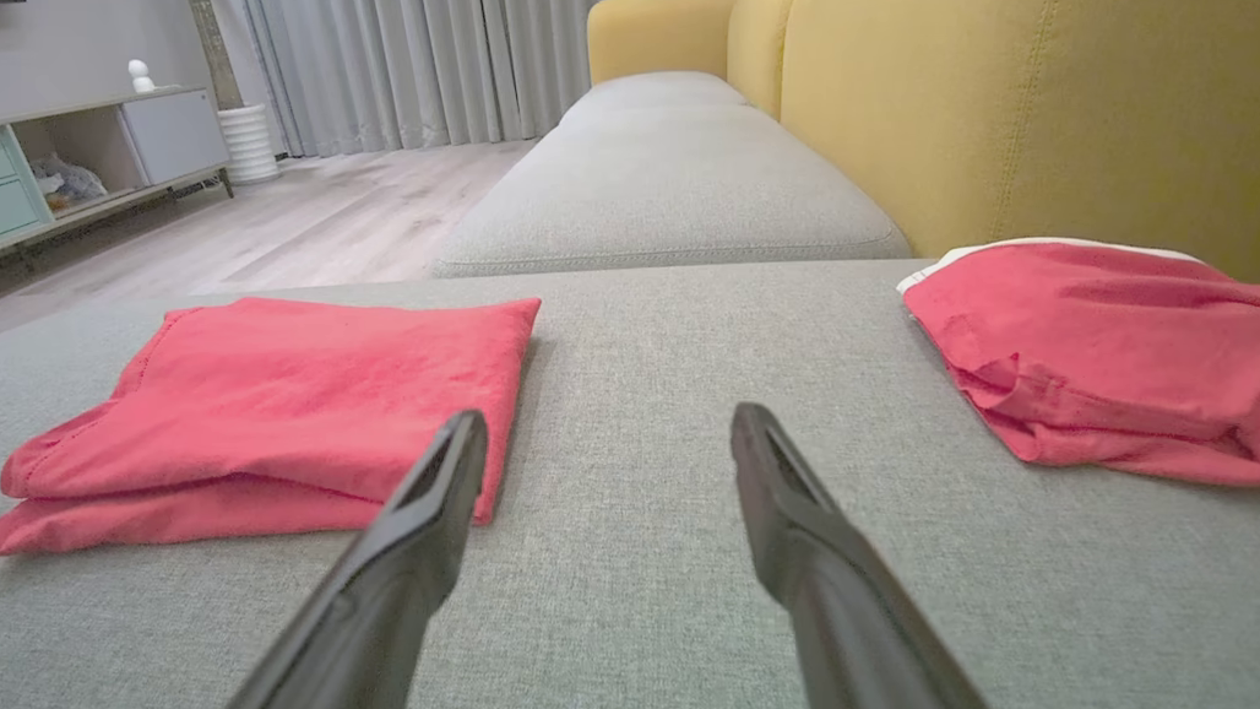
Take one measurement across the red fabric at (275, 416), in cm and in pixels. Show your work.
Real span ≈ 22.0 cm
Edges: (48, 432), (513, 401)
Apparent span = sqrt((513 - 48)^2 + (432 - 401)^2) = 466 px
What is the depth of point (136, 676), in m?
0.200
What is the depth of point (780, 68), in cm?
153.3
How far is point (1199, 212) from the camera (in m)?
0.523
